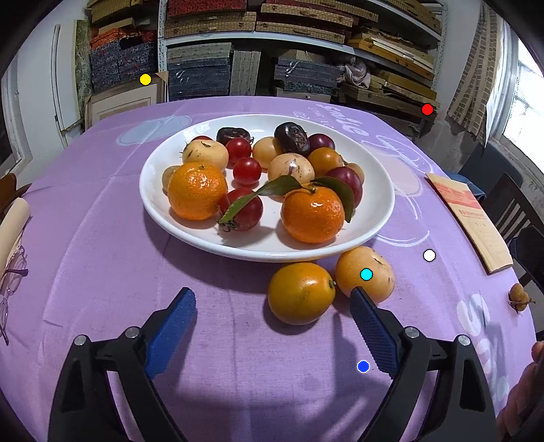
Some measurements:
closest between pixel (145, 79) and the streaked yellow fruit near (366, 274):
the streaked yellow fruit near (366, 274)
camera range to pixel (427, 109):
103.3 cm
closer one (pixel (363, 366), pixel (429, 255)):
pixel (363, 366)
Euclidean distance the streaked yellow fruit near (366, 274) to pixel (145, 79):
142.5 cm
